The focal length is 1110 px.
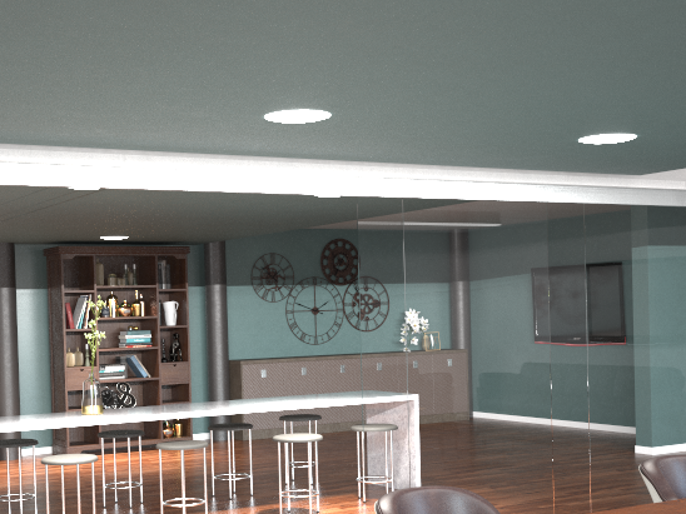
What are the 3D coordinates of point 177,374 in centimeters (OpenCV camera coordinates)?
(-163, 115, 1079)

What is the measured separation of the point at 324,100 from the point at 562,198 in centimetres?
279

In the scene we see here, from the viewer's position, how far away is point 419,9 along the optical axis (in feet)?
9.07

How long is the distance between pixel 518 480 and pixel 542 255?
4.12 feet

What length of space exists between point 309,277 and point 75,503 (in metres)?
5.11

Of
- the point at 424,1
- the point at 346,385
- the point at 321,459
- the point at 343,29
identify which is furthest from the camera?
the point at 346,385

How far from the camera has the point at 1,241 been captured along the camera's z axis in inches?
399

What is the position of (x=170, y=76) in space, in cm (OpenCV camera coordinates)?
(-53, -55, 340)

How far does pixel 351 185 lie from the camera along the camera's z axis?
5575mm

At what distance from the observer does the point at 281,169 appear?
5277 mm

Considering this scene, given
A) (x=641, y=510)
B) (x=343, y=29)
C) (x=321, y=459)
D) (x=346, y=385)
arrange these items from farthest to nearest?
(x=346, y=385) → (x=321, y=459) → (x=641, y=510) → (x=343, y=29)

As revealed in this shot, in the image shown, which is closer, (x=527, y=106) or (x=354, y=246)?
(x=527, y=106)

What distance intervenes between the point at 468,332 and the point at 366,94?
7.95 feet

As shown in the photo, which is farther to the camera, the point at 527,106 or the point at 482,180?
the point at 482,180

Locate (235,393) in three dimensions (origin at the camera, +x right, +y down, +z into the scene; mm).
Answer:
(-1107, 1411, 11383)

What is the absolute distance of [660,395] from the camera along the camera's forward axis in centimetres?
672

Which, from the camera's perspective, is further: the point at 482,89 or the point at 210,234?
the point at 210,234

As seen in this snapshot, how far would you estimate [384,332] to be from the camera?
567cm

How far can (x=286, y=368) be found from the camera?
11.6m

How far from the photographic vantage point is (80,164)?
4.77 metres

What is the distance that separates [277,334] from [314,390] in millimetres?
758

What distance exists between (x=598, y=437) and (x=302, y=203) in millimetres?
2465

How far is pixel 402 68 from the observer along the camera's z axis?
3.42 m
